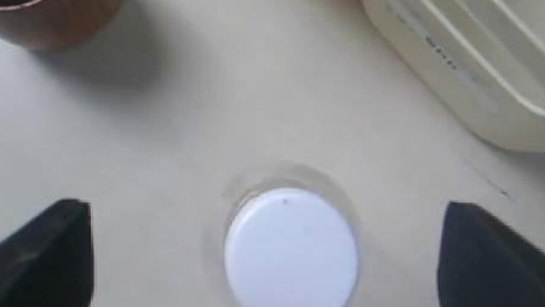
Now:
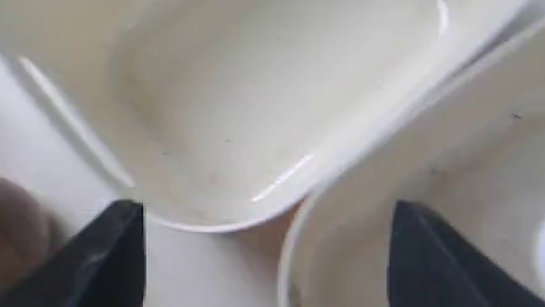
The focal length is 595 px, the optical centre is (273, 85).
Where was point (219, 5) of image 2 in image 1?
out of view
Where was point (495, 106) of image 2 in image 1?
out of view
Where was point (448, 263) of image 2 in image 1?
on the gripper
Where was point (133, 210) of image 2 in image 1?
on the gripper
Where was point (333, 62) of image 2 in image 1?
out of view
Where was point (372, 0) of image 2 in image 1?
out of view
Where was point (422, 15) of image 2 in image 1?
out of view
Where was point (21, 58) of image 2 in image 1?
out of view
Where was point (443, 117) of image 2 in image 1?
out of view
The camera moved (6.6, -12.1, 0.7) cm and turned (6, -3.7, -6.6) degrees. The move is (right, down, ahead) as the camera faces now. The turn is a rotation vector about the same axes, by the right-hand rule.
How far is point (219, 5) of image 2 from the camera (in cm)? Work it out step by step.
Match in image 1: out of view, so can't triangulate
Depth by eye ~ 38.6 cm
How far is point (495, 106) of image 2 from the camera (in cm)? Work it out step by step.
Match in image 1: out of view, so can't triangulate
Depth by eye ~ 34.9 cm
